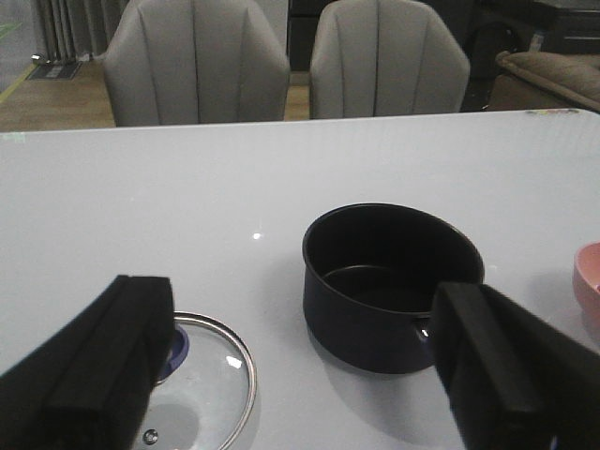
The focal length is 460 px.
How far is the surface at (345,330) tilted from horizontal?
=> 84°
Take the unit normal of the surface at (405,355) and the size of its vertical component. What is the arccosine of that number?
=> 82°
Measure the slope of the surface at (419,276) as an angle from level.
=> 80°
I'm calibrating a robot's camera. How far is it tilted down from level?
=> 35°
